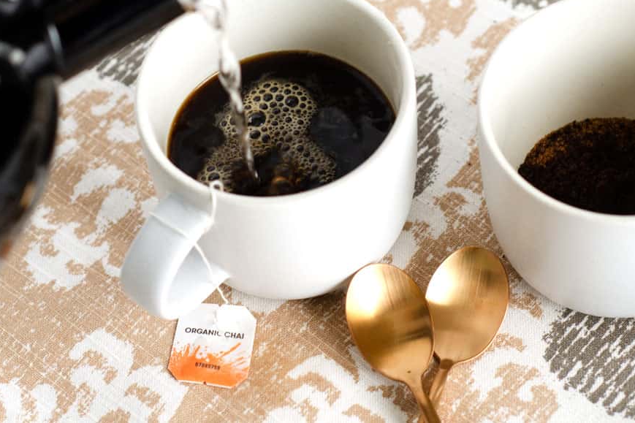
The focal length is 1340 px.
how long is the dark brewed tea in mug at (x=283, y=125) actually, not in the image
approx. 7.7 cm
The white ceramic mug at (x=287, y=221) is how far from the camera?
approx. 40.8 cm
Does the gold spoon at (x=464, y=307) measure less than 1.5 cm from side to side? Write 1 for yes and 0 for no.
0
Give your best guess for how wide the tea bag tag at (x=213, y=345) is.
approx. 3.0 cm
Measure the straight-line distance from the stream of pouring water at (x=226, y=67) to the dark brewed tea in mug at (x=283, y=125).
approx. 5.1 cm
